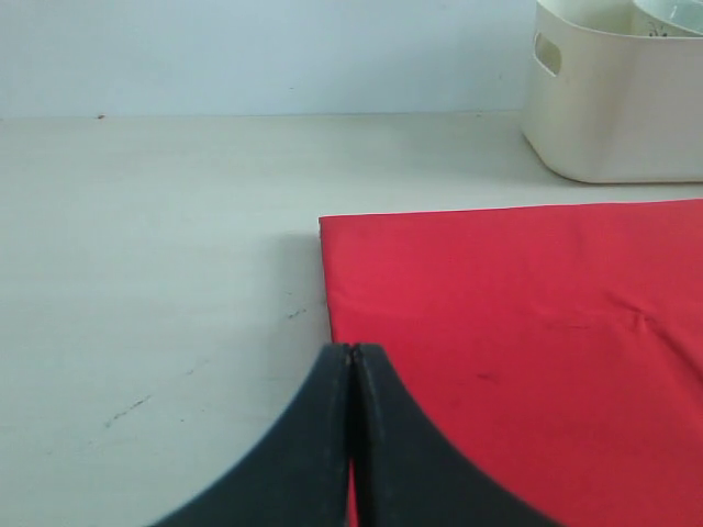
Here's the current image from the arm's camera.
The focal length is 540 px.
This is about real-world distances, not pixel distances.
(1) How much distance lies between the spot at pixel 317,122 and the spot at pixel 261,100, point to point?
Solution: Around 7.3 centimeters.
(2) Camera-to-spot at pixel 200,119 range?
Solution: 64.7 centimeters from the camera.
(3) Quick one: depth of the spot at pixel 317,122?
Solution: Estimated at 64.2 centimeters.
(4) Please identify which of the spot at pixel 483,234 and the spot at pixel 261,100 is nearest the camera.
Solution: Pretty sure it's the spot at pixel 483,234.
